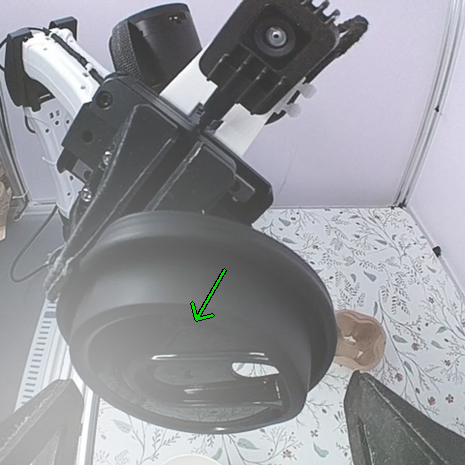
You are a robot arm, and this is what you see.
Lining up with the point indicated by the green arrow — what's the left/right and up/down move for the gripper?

Correction is 0.4 cm left and 3.7 cm up.

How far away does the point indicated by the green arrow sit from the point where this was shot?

That's 7.5 cm.

